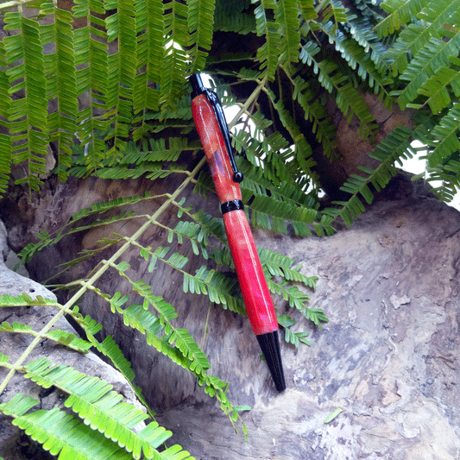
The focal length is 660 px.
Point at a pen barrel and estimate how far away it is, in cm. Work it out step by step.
Pixel: (250, 274)
Endpoints: (232, 211), (267, 332)
Apparent size = √((267 − 232)² + (332 − 211)²) = 126 px
Physical size ≈ 5.0 cm
Distance from the camera = focal length × physical size / apparent size = 660 × 5.0 / 126 = 26.2 cm
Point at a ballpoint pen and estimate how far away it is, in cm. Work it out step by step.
Pixel: (236, 223)
Endpoints: (195, 73), (280, 389)
Apparent size = √((280 − 195)² + (389 − 73)²) = 327 px
Physical size ≈ 13.2 cm
Distance from the camera = focal length × physical size / apparent size = 660 × 13.2 / 327 = 26.6 cm
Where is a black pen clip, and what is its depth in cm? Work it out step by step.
Pixel: (219, 118)
Endpoints: (197, 73), (242, 180)
Apparent size = √((242 − 197)² + (180 − 73)²) = 116 px
Physical size ≈ 4.9 cm
Distance from the camera = focal length × physical size / apparent size = 660 × 4.9 / 116 = 27.9 cm
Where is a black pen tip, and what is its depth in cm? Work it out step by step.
Pixel: (273, 357)
Endpoints: (267, 332), (281, 390)
Apparent size = √((281 − 267)² + (390 − 332)²) = 60 px
Physical size ≈ 2.3 cm
Distance from the camera = focal length × physical size / apparent size = 660 × 2.3 / 60 = 25.3 cm
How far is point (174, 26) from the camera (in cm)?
25.3
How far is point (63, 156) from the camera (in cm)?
26.6
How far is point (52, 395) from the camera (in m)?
0.225
